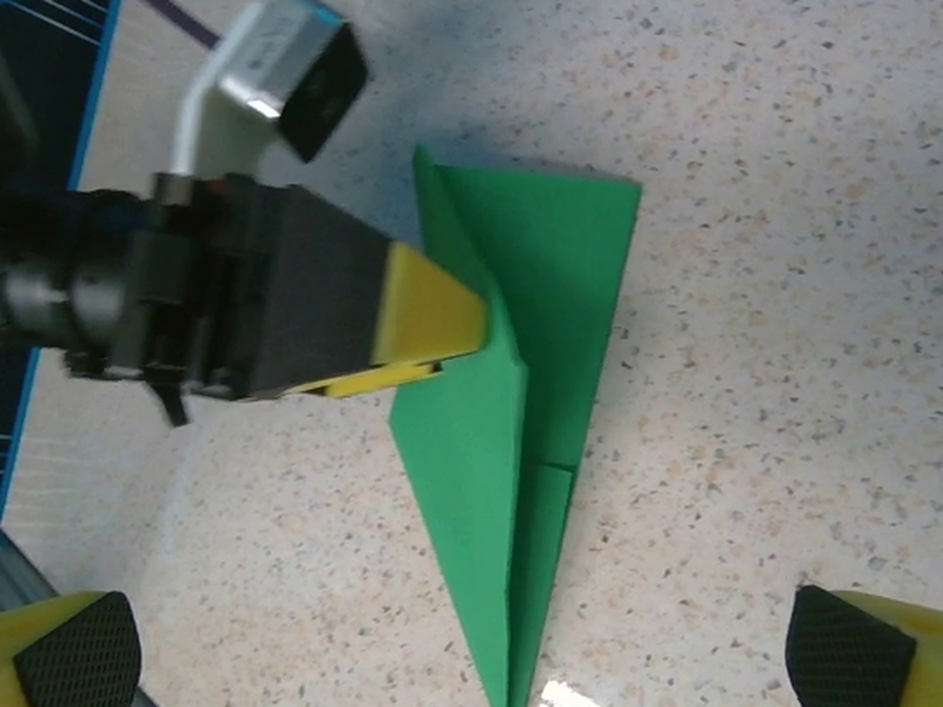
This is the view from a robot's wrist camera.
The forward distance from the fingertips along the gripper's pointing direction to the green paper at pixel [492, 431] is 12.0cm.
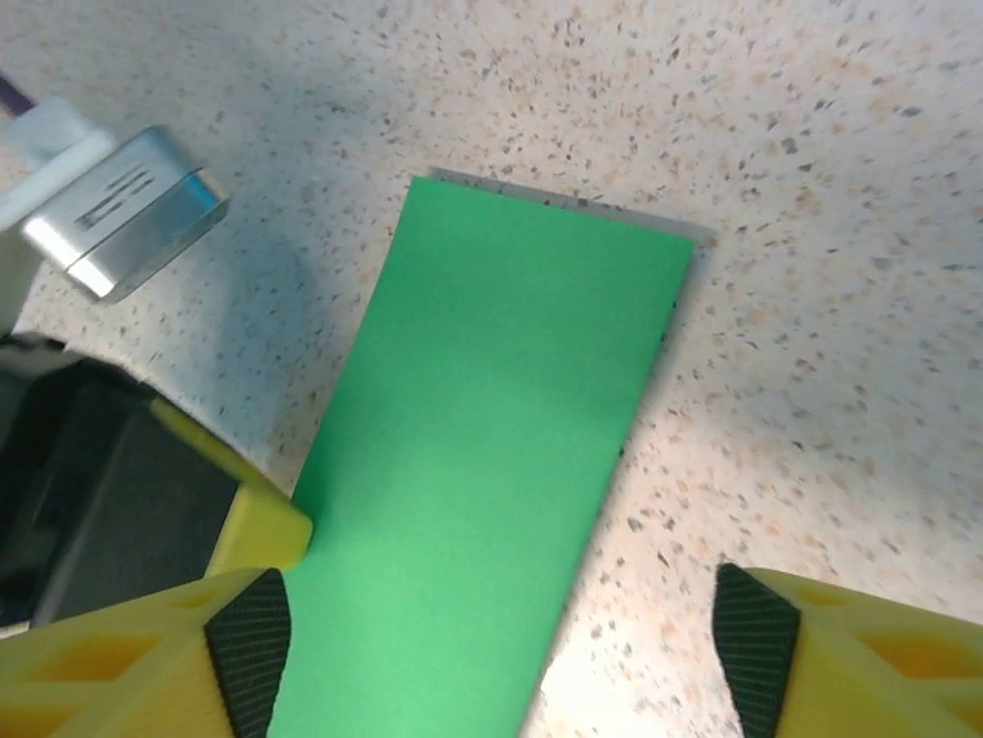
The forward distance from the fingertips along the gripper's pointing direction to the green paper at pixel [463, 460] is 9.1cm.
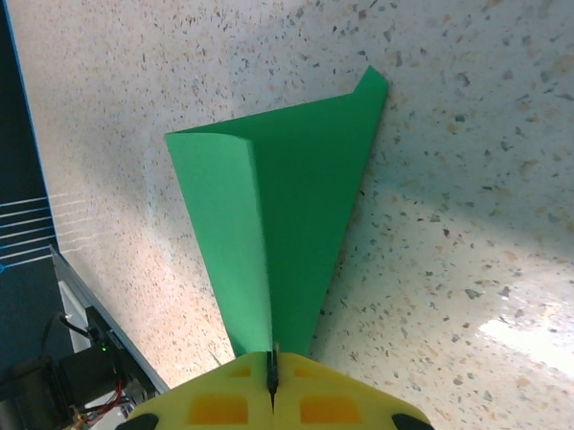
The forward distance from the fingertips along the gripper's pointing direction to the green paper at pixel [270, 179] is 3.5cm.
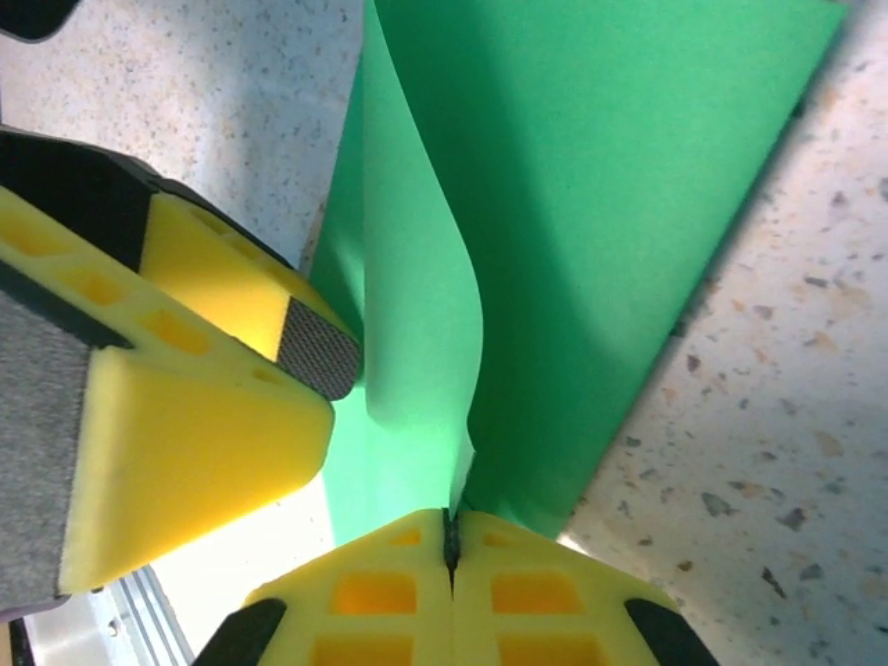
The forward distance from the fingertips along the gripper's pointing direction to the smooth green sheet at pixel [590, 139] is 2.1cm.
